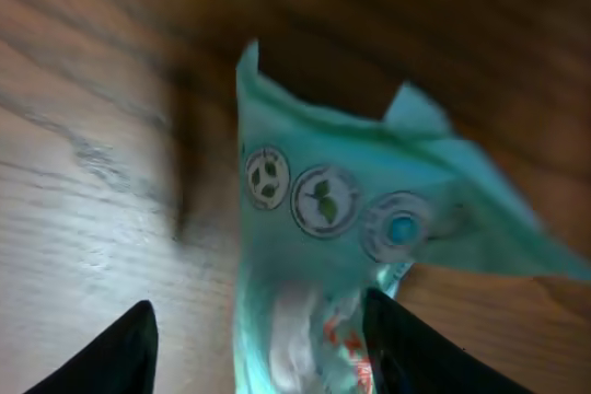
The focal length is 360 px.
Aim at the teal snack packet located at <340, 208> image vertical direction = Up.
lateral move to align with the teal snack packet located at <340, 208> = 27mm to the right.
gripper approach distance the teal snack packet located at <340, 208> = 21mm.
